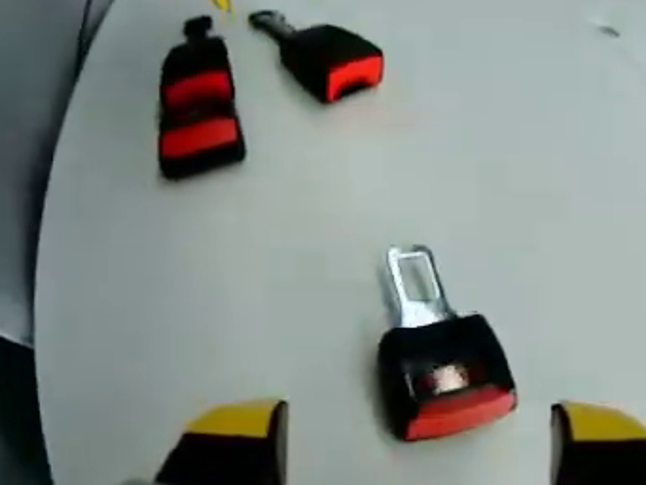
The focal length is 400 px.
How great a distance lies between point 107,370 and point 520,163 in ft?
0.873

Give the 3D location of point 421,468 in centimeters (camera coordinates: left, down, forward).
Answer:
(-3.7, 9.5, 14.4)

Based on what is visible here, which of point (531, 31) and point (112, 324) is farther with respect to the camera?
point (531, 31)

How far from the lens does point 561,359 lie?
0.165 metres

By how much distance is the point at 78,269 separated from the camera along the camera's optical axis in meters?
0.196

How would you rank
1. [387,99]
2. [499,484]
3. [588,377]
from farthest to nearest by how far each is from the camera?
[387,99], [588,377], [499,484]

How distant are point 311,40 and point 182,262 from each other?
17.3 cm

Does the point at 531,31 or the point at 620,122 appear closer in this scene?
the point at 620,122

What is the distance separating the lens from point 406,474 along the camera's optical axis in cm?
14.4

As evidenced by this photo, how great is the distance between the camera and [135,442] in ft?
0.495

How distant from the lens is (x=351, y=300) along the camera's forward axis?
0.187 m

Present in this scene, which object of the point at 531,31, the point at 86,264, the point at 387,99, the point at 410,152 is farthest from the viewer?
the point at 531,31

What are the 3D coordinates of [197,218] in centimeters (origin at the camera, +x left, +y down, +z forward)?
(6.9, -1.2, 21.2)

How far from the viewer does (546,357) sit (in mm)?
167

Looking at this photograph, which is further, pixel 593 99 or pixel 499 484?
pixel 593 99

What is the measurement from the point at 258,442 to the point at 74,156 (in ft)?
0.813

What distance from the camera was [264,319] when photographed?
18.3cm

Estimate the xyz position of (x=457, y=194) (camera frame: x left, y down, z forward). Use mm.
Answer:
(-76, -28, 219)

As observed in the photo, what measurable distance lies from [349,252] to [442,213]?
57 mm

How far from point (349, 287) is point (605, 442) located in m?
0.135

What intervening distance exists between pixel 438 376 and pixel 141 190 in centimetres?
19.2

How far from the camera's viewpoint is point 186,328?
0.180 meters

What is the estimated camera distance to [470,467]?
143 millimetres
